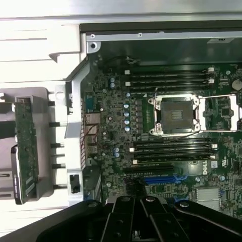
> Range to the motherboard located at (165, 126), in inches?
14.1 inches
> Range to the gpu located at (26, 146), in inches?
12.5 inches
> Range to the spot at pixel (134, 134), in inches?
14.1 inches
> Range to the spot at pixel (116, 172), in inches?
14.2 inches
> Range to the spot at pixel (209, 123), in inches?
14.1 inches
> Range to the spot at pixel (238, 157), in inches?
14.3 inches
